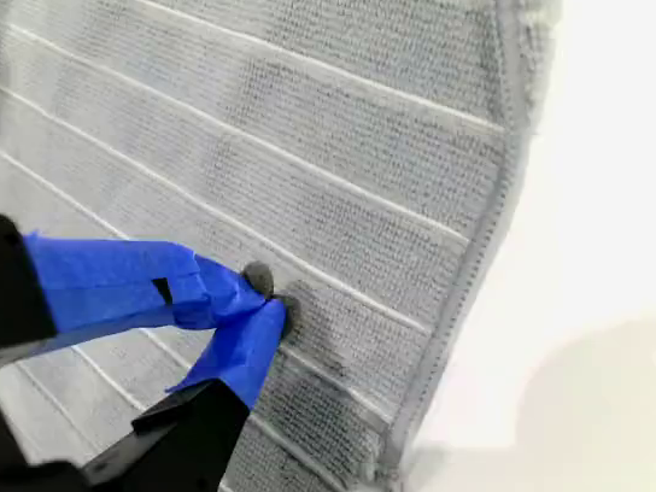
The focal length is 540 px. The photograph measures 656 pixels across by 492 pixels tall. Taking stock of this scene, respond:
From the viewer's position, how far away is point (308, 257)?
0.480 ft

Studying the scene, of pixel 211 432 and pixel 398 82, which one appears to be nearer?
pixel 211 432

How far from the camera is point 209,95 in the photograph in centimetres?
16.2

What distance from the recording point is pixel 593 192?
0.12 metres

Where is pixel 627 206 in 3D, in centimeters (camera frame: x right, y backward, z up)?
(6.3, -11.7, 0.8)

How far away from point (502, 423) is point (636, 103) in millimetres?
77

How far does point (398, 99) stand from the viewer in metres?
0.14

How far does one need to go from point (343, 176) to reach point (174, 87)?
0.217 ft

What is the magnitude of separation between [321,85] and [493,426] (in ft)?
0.31

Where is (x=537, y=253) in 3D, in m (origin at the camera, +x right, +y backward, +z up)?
(0.047, -0.125, -0.002)

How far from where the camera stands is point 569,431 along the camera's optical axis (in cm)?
12.2

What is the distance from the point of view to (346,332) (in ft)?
0.46

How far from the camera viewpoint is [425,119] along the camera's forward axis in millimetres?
132

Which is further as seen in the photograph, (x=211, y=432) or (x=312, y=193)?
(x=312, y=193)

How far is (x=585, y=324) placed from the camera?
121mm

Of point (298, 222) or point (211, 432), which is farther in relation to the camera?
point (298, 222)

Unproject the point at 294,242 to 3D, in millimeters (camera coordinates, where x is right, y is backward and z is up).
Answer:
(-9, -148, 1)

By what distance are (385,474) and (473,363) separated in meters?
0.04

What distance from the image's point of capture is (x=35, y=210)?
7.94 inches

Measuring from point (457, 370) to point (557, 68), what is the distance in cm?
7.3
